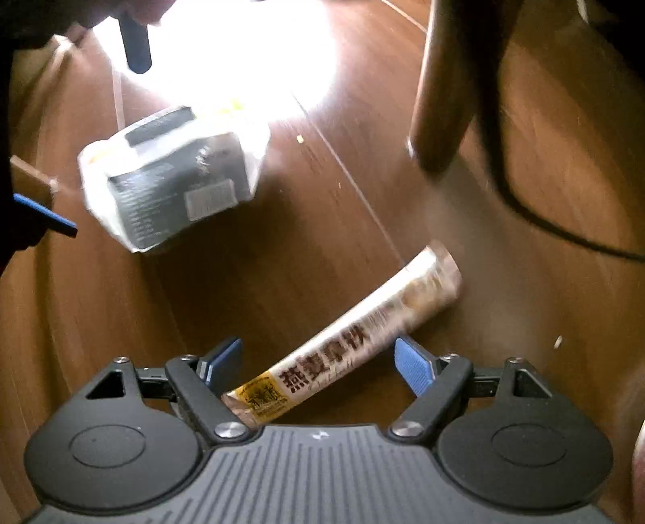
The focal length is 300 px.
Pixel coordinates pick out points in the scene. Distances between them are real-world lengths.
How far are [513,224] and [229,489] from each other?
0.200m

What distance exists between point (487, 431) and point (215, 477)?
0.057 metres

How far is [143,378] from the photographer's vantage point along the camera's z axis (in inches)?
3.26

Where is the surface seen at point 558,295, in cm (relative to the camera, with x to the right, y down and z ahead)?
(15.7, 1.8, 15.3)

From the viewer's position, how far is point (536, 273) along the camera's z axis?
0.158m

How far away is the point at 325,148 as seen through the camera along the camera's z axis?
190 mm

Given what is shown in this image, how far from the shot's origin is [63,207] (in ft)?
0.593

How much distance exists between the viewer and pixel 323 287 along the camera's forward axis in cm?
17.4

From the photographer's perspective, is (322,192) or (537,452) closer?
(537,452)

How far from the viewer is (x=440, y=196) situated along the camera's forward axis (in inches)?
6.91

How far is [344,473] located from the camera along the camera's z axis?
4.7 centimetres

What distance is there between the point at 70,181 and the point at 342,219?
0.775ft

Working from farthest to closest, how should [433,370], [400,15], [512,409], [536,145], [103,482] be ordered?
1. [400,15]
2. [536,145]
3. [433,370]
4. [512,409]
5. [103,482]

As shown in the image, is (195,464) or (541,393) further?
(541,393)

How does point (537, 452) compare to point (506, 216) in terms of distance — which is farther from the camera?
point (506, 216)

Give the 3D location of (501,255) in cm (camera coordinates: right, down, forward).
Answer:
(11.3, -0.8, 16.3)

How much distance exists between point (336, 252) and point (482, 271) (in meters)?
0.090

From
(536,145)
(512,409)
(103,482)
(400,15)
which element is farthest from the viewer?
(400,15)

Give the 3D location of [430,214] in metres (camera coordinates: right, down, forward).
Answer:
(0.068, -0.033, 0.174)

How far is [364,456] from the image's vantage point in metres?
0.052

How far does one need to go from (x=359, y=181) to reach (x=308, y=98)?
7.9 centimetres

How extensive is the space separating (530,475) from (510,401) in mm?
26

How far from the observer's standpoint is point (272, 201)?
0.614ft
